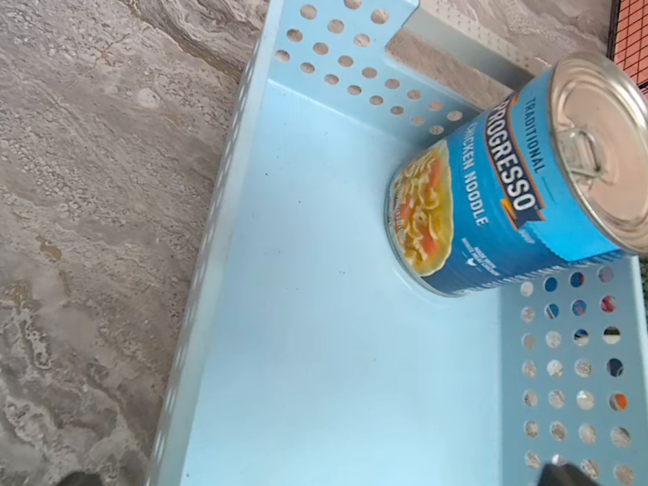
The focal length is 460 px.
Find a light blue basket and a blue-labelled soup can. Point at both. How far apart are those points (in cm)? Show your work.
Light blue basket: at (348, 454), depth ≈ 21.7 cm
Blue-labelled soup can: at (548, 187), depth ≈ 17.7 cm
Offset across the image ≈ 13.8 cm
Depth offset = 21.7 − 17.7 = 4.0 cm
Straight-line distance = √(offset across the image² + depth offset²) = √(13.8² + 4.0²) = 14.4 cm
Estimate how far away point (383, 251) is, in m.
0.257
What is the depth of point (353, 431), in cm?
22.1
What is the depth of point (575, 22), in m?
0.423
